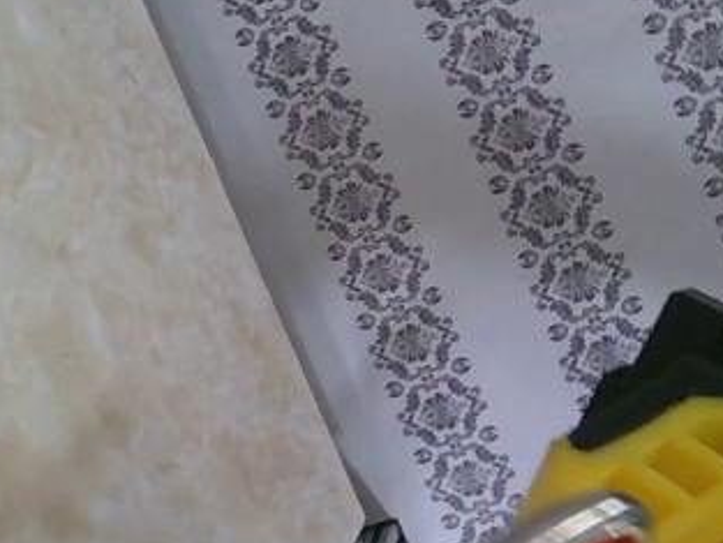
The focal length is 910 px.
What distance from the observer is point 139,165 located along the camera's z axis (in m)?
0.54

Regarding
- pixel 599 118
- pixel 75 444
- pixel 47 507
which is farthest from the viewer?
pixel 599 118

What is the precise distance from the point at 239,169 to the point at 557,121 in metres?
0.24

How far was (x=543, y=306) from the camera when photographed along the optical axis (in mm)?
701

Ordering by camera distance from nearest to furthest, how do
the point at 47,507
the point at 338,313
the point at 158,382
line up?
the point at 47,507 → the point at 158,382 → the point at 338,313

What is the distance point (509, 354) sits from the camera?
2.331 ft

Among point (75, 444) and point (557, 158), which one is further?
point (557, 158)

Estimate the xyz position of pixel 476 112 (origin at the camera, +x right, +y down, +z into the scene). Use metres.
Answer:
(0.082, -0.115, 0.687)

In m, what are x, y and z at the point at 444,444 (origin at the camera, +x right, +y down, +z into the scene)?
(0.066, 0.139, 0.730)

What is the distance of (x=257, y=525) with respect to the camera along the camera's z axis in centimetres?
50.9

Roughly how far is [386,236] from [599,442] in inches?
22.10

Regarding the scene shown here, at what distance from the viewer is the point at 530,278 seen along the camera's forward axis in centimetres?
69.9

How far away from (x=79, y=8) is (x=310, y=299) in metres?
0.29

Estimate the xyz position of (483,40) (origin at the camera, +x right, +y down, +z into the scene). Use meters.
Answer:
(0.085, -0.164, 0.679)

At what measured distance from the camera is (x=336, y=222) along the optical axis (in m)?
0.72

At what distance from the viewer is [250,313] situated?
622mm

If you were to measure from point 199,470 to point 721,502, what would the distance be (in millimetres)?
361

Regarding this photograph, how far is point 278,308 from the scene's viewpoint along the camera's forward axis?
73.1cm

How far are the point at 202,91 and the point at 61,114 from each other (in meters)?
0.25

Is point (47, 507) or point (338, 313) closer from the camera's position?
point (47, 507)

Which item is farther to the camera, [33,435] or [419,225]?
[419,225]

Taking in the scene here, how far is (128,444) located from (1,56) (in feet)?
0.66

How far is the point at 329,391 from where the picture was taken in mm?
738
